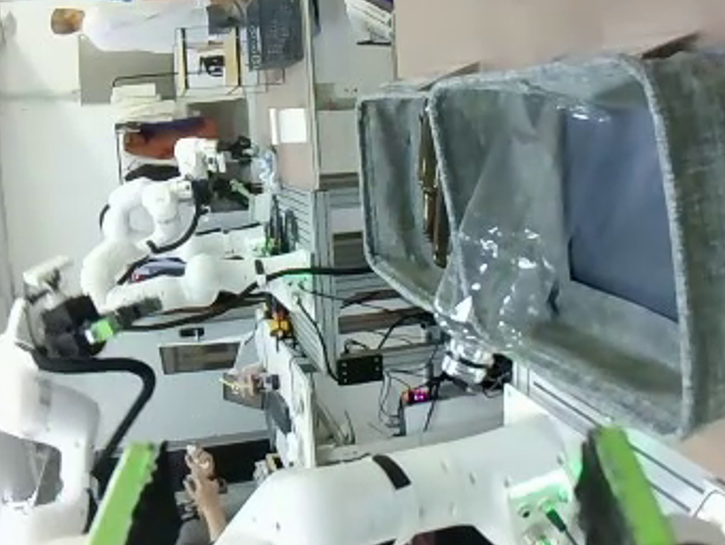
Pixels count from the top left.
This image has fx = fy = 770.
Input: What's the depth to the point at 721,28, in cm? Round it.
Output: 43
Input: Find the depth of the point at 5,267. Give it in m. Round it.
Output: 5.27
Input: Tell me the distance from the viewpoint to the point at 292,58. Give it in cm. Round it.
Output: 223
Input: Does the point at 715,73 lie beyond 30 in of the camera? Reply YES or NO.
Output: NO
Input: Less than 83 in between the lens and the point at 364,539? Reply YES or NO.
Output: YES
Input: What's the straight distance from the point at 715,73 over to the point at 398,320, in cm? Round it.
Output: 215
